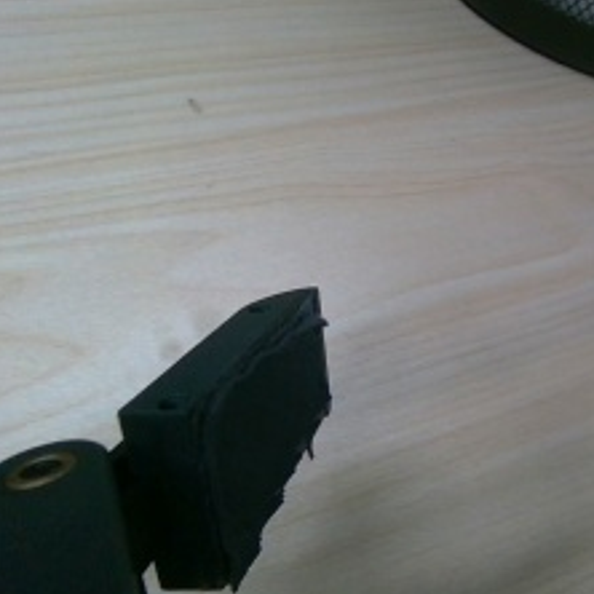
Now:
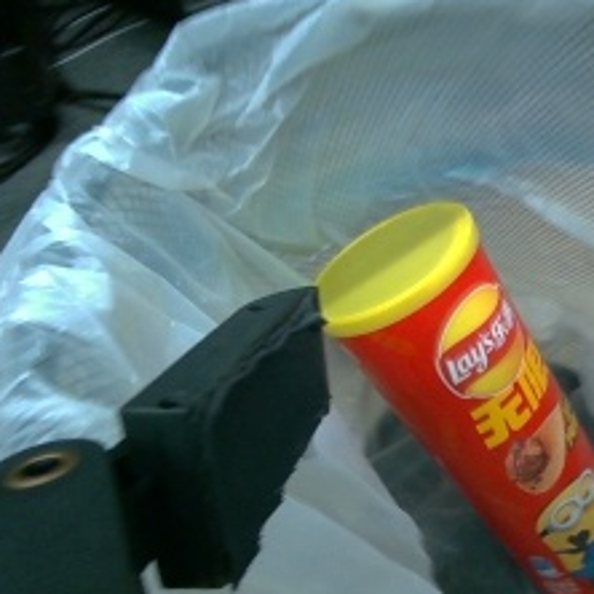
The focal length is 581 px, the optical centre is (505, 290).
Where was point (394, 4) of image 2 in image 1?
out of view
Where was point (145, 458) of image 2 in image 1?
on the gripper
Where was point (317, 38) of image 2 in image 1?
out of view
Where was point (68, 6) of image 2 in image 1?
out of view
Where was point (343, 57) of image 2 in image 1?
out of view
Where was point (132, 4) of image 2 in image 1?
out of view
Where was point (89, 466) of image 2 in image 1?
on the gripper
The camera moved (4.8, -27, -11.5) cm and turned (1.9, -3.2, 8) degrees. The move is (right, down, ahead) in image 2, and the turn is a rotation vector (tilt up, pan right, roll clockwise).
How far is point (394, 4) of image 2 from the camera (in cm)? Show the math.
Match in image 1: out of view, so can't triangulate
Estimated depth ~ 17.8 cm
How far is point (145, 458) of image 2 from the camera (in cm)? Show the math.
Match in image 1: it moves with the camera, so can't triangulate
Estimated depth ~ 6.3 cm
